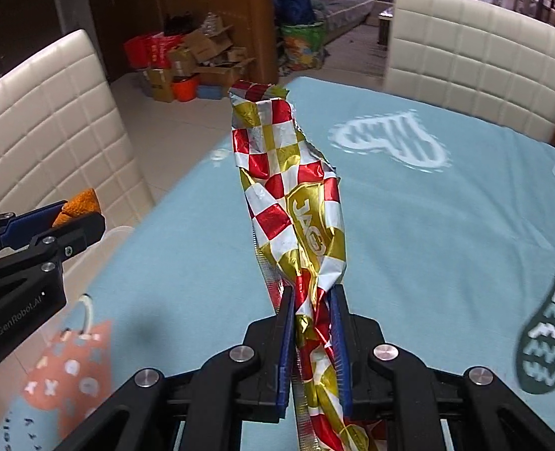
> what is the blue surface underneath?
it's underneath the gripper and the checkered strip.
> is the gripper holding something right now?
yes, it's holding a strip of patterned cloth or ribbon.
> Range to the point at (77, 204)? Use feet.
approximately 0.5 feet
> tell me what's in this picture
a black gripper holds up a red, white and gold checkered strip over a light blue surface, with white tufted panels around it and some boxes on the floor behind.
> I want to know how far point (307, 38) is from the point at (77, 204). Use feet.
approximately 8.5 feet
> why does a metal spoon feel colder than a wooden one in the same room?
metal conducts heat away from your hand faster than wood does.
